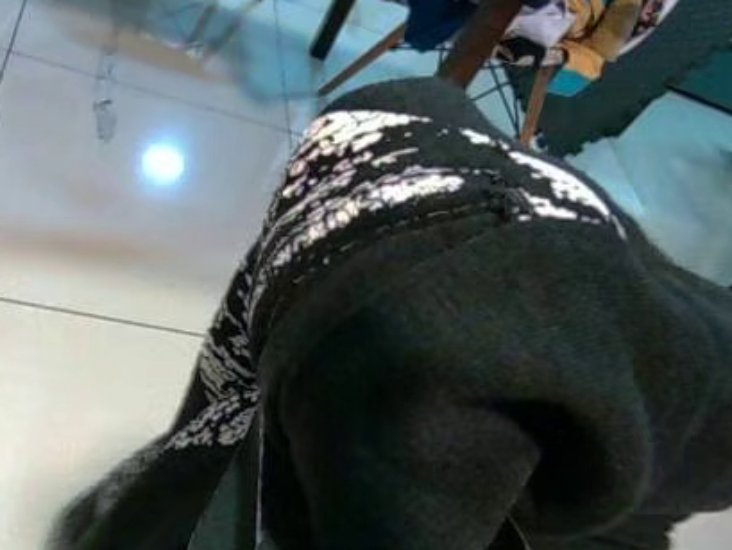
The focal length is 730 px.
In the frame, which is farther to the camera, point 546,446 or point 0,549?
point 0,549

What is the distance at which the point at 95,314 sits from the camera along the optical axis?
99.3 cm

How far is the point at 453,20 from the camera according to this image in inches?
46.59

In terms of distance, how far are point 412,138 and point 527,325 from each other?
4.1cm

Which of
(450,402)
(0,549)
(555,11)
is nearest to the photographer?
(450,402)

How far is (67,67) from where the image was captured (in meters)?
1.29

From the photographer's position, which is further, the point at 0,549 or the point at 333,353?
the point at 0,549

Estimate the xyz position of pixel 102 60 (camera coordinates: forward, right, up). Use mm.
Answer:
(1348, -492, 403)

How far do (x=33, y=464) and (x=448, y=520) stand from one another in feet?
2.92

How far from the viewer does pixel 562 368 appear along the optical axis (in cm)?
6.6

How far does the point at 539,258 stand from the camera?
0.227ft

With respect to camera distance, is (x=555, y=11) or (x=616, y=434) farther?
(x=555, y=11)

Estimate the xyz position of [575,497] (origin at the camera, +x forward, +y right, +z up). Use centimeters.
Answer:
(7.6, 2.1, -2.2)

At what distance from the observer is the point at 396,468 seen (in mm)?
65

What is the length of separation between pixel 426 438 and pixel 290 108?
4.865 feet

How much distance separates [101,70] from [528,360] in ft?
4.63

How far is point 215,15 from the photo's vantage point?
1.59 metres

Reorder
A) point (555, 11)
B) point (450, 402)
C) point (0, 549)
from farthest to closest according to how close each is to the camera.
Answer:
point (555, 11) > point (0, 549) > point (450, 402)

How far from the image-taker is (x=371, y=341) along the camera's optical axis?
0.219 ft

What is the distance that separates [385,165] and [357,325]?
2.9cm

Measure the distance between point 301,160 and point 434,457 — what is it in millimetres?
58

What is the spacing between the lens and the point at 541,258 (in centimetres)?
6.9

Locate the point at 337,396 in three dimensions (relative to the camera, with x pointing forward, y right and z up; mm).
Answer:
(67, -3, -11)
